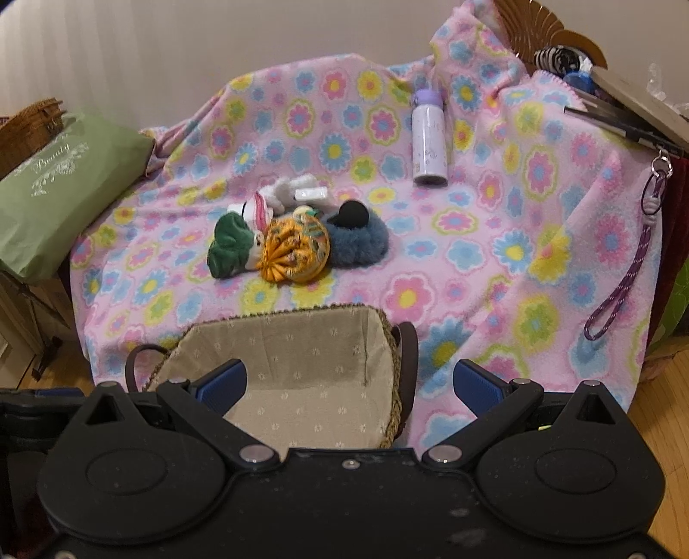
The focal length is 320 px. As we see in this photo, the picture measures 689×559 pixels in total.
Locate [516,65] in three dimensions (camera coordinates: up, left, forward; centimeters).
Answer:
(39.8, -29.7, 43.0)

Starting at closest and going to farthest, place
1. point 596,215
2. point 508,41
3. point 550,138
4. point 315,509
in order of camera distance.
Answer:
1. point 315,509
2. point 596,215
3. point 550,138
4. point 508,41

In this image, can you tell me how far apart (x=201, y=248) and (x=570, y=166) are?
53.4cm

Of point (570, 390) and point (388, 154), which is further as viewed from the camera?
point (388, 154)

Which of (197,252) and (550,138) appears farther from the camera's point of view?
(197,252)

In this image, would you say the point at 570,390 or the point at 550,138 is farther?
the point at 550,138

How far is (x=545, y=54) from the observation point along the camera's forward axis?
33.9 centimetres

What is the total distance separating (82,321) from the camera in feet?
1.446

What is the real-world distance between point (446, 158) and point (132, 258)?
0.599 m

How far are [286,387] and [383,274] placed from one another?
0.579 ft

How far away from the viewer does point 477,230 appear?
41.2cm

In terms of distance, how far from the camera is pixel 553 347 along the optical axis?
272 mm

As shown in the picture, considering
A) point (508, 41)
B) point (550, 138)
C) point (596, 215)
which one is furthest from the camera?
point (508, 41)

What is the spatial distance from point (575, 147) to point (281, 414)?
16.94 inches

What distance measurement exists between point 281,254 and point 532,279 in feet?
0.891

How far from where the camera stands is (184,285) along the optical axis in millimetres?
415

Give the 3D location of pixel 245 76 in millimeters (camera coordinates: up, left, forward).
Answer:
(435, 226, 547)

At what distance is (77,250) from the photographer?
1.451 ft

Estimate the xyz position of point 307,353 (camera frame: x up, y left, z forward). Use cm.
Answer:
(-7.8, 5.2, 35.2)

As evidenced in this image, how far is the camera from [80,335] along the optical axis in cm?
43.5

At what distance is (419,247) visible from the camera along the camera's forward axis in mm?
411

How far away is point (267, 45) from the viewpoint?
532 mm

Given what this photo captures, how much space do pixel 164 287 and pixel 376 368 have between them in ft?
1.101
